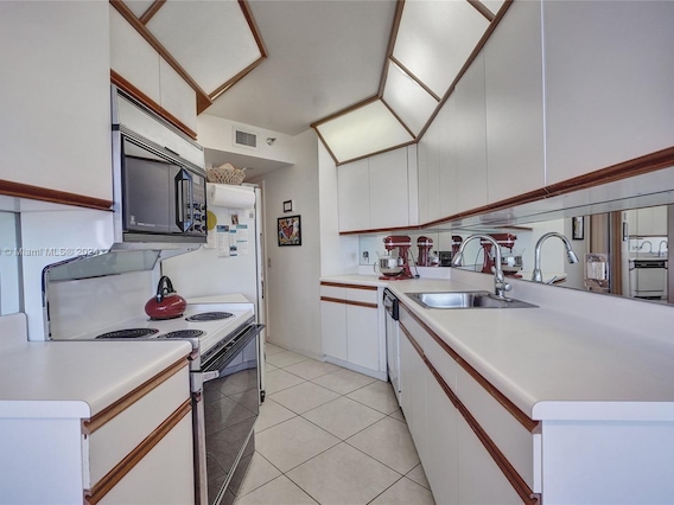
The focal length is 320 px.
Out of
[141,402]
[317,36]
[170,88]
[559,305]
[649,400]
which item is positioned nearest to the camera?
[649,400]

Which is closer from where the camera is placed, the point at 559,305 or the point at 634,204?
the point at 634,204

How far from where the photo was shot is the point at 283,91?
278 cm

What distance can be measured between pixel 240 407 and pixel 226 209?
156 centimetres

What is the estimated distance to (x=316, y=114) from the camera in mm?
3240

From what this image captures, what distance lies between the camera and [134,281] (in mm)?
1788

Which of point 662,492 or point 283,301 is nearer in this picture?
point 662,492

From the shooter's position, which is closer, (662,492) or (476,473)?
(662,492)

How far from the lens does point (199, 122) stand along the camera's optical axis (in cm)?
304

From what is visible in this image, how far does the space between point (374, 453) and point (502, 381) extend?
149 cm

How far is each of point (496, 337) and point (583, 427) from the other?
0.45m

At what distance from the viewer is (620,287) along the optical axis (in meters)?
1.23

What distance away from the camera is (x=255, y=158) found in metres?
3.51

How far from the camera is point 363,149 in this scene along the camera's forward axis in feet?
11.2

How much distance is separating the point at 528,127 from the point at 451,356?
0.89m

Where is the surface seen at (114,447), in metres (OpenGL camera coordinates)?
(-0.56, -0.49, -0.79)

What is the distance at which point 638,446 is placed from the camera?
650mm

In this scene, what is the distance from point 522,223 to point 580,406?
5.72 feet

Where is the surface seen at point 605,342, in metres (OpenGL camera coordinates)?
(0.82, -0.27, -1.01)

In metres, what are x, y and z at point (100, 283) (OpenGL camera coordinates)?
(-1.17, -0.15, -1.55)

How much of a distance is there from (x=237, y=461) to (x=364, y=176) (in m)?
2.78

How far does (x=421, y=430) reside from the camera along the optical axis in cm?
167

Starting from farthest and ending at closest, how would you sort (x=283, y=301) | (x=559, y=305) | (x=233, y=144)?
(x=283, y=301)
(x=233, y=144)
(x=559, y=305)
